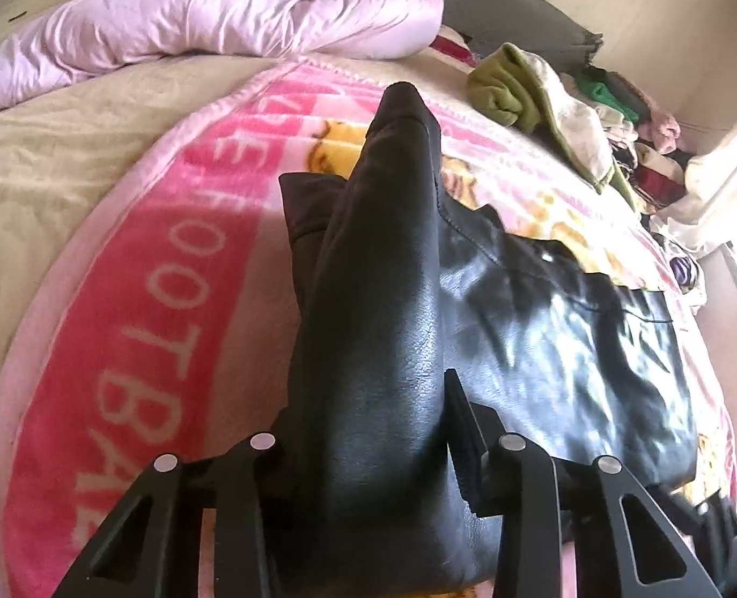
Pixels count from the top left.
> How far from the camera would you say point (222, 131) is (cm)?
26.7
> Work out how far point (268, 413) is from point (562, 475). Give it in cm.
13.8
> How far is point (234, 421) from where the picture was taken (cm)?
14.9
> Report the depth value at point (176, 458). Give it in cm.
7.0
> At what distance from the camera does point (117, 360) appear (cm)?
13.9
